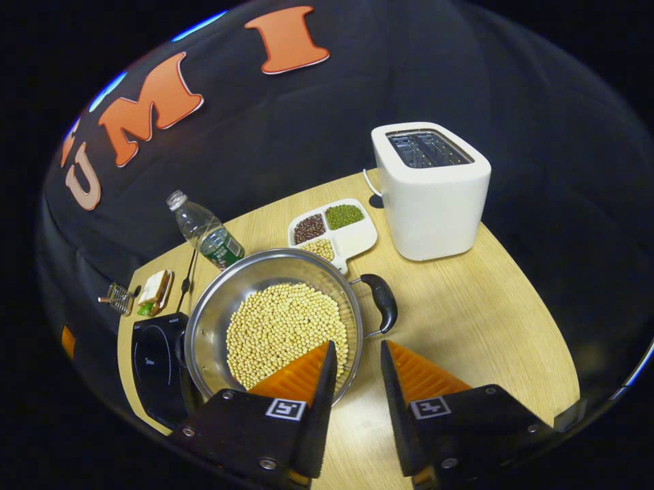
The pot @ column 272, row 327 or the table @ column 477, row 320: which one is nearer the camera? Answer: table
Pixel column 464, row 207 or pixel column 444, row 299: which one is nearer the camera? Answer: pixel column 464, row 207
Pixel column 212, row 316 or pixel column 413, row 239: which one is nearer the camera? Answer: pixel column 413, row 239
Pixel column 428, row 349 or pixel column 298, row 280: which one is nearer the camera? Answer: pixel column 428, row 349
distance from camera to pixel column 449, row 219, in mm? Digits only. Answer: 193
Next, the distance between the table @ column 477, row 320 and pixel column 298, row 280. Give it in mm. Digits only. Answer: 222
